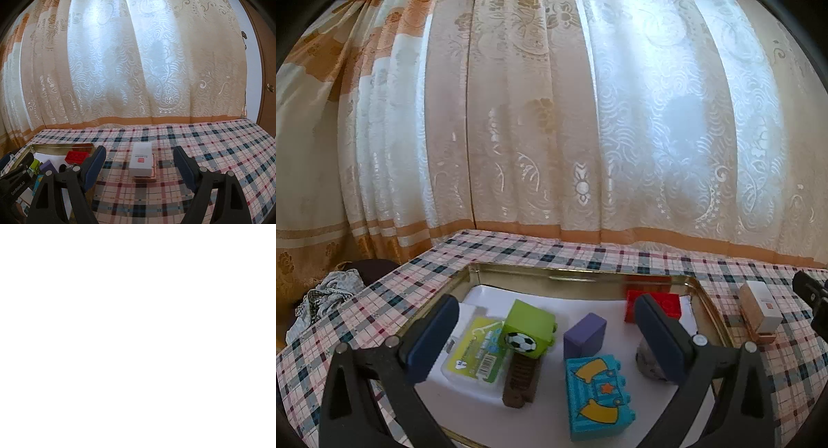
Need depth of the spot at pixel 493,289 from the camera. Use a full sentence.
In camera coordinates, the spot at pixel 493,289 has a depth of 269 mm.

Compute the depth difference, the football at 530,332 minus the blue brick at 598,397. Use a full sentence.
Behind the blue brick at 598,397, at a greater camera distance, sits the football at 530,332, by 40 mm.

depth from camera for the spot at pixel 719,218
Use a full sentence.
The depth at the spot at pixel 719,218 is 301 mm.

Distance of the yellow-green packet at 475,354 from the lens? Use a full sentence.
The distance from the camera to the yellow-green packet at 475,354 comes out to 150 mm.

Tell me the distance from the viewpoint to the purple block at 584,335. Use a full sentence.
The purple block at 584,335 has a depth from the camera of 156 mm.

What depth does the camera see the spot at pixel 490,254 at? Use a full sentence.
The spot at pixel 490,254 is at a depth of 397 mm.

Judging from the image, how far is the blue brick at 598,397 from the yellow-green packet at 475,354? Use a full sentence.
Measured in 3D, the distance from the blue brick at 598,397 to the yellow-green packet at 475,354 is 104 mm.

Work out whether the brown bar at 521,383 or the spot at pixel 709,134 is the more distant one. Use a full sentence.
As for the brown bar at 521,383 and the spot at pixel 709,134, the farther away is the spot at pixel 709,134.

